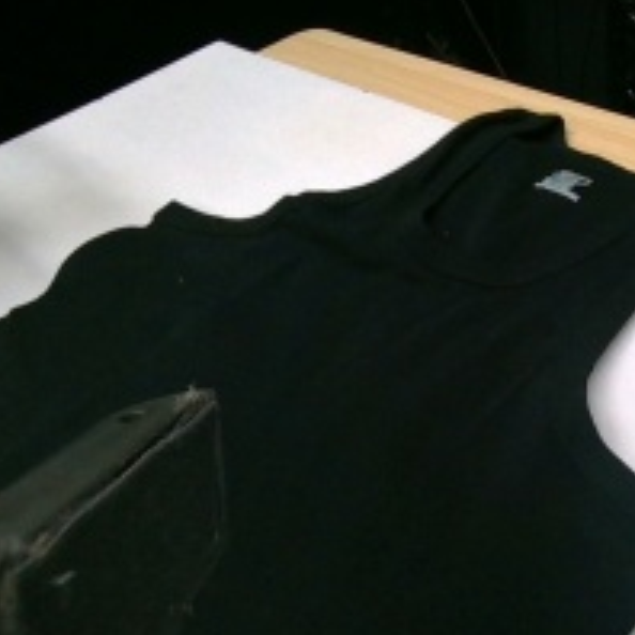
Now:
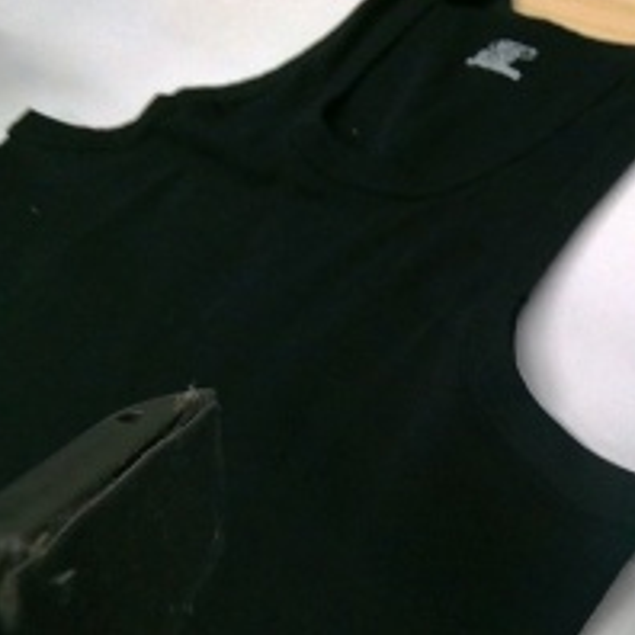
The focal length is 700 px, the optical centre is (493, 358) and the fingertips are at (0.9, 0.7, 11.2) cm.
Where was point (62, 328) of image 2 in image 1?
[210, 373]
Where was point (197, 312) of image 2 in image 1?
[323, 366]
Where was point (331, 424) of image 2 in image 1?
[440, 455]
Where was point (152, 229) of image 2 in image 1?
[282, 299]
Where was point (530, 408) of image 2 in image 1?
[599, 448]
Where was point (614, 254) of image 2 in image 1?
out of view
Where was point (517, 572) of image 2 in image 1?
[590, 566]
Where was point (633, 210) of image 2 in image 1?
out of view
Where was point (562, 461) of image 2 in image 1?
[624, 486]
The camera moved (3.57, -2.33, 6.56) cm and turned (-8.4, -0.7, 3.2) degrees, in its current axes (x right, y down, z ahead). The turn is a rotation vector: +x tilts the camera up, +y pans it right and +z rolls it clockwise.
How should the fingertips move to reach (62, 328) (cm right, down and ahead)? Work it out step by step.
Same point in image 1: (210, 373)
Lens distortion: small
Corrected for the turn = (210, 373) rotated by (8.4, 0.7, -3.2) degrees = (217, 286)
Parallax in x = 217 - 62 = 155 px
Pixels from centre = 217 - 493 = -276 px
Depth = (focal length * move right - pixels from centre * move ahead) / parallax = (700 * 3.57 - (-276) * 6.56) / 155 = (2499 - (-1810.56)) / 155 = 4309.56 / 155 = 27.8 cm
Right of the camera: about -17.3 cm
Down from the camera: about -1.2 cm
Offset = (right, down, depth) - fingertips = (-17.3, -1.2, 27.8) - (0.9, 0.7, 11.2) = (-18.2, -1.9, 16.6) cm
If I closed now, would that point be between the fingertips? no
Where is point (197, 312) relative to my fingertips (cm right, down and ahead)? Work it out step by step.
Same point in image 1: (323, 366)
Lens distortion: small
Corrected for the turn = (323, 366) rotated by (8.4, 0.7, -3.2) degrees = (329, 272)
Parallax in x = 329 - 197 = 132 px
Pixels from centre = 329 - 493 = -164 px
Depth = (focal length * move right - pixels from centre * move ahead) / parallax = (700 * 3.57 - (-164) * 6.56) / 132 = (2499 - (-1075.84)) / 132 = 3574.84 / 132 = 27.1 cm
Right of the camera = (x - centre x) * depth / focal length = (197 - 493) * 27.1 / 700 = -11.5 cm
Down from the camera = (y - centre y) * depth / focal length = (312 - 358) * 27.1 / 700 = -1.8 cm
Offset = (right, down, depth) - fingertips = (-11.5, -1.8, 27.1) - (0.9, 0.7, 11.2) = (-12.4, -2.5, 15.9) cm
If I closed now, would that point be between the fingertips? no
